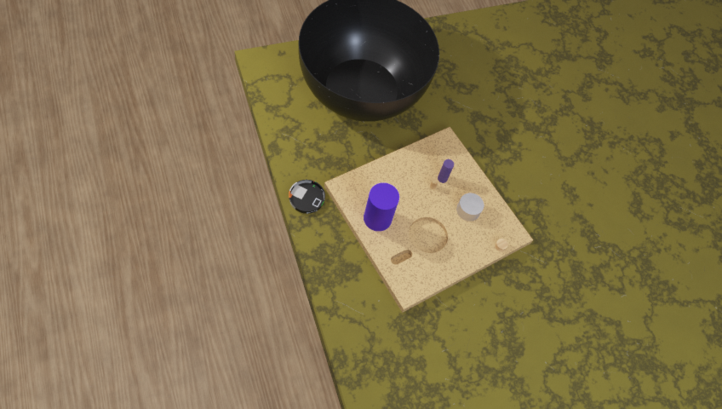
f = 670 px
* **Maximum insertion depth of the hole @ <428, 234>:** 0.8 centimetres
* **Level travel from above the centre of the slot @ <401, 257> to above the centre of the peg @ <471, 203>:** 12.3 centimetres
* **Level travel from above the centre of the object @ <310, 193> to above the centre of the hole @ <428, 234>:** 17.6 centimetres
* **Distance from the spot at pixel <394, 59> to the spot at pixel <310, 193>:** 27.2 centimetres
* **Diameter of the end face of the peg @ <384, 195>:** 4.0 centimetres
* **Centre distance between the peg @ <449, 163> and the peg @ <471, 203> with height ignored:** 6.0 centimetres
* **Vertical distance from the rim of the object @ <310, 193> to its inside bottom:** 0.6 centimetres
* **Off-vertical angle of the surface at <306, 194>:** 90°
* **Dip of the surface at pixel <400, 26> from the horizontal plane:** 74°
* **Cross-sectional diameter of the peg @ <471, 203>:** 3.4 centimetres
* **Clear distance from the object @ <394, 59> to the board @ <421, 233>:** 4.7 centimetres
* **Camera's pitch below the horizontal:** 61°
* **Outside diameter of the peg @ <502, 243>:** 1.6 centimetres
